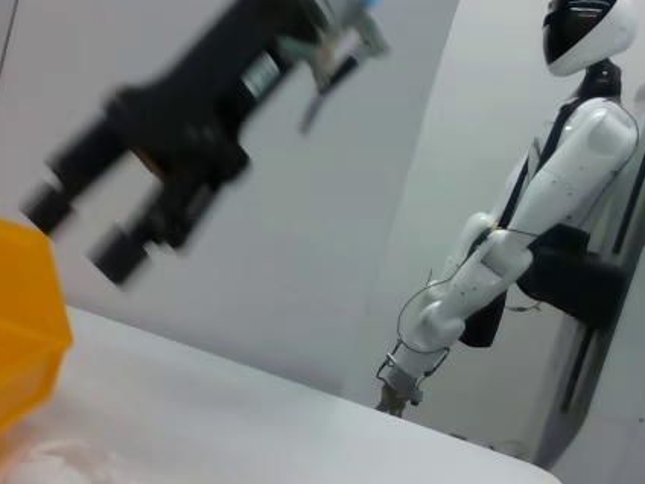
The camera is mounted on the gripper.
the point at (390, 340)–the point at (448, 413) distance (feet)	1
measured distance the point at (601, 70) to the point at (454, 227) (feet)	2
the point at (505, 335) depth estimate (feet)	9
